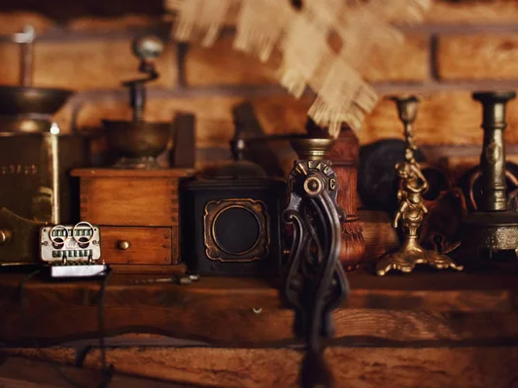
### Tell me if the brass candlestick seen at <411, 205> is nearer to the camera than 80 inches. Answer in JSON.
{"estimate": true}

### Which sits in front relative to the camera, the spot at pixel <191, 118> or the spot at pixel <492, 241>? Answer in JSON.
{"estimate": "spot at pixel <492, 241>"}

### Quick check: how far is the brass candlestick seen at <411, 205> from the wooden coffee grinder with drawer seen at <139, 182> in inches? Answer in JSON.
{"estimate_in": 10.5}

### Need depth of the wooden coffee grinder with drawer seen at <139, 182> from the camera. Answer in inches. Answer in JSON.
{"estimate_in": 36.9}

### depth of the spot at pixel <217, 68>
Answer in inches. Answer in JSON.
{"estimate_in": 41.9}

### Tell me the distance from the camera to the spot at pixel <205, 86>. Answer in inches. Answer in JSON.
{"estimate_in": 42.0}

